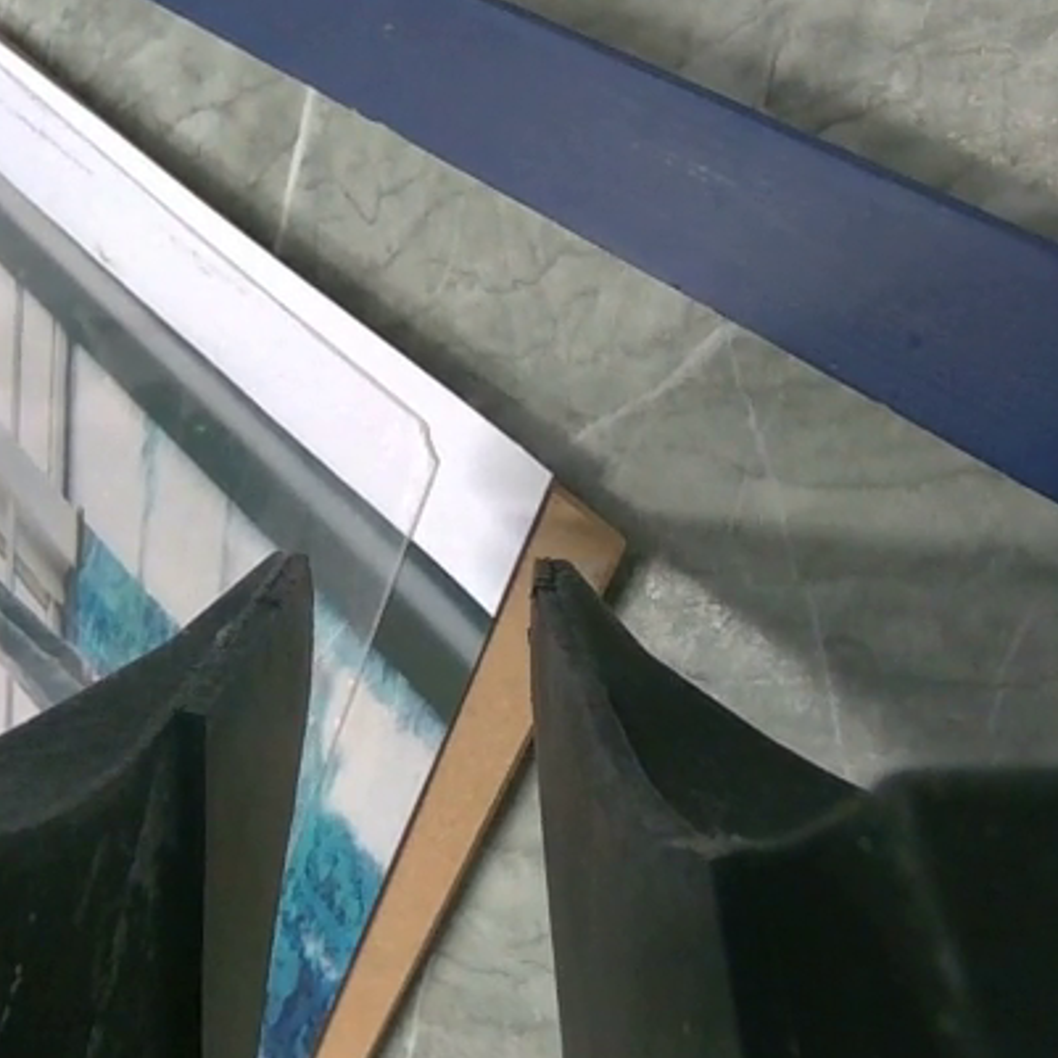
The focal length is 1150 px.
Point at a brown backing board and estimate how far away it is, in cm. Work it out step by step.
Position in the image: (486, 732)
Edges: (427, 775), (503, 812)
Apparent size = sqrt((503 - 427)^2 + (812 - 775)^2) = 85 px
Real size ≈ 1.4 cm
Depth = focal length * real size / apparent size = 1150 * 1.4 / 85 = 18.9 cm
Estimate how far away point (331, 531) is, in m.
0.19
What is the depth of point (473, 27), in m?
0.14
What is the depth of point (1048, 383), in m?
0.10
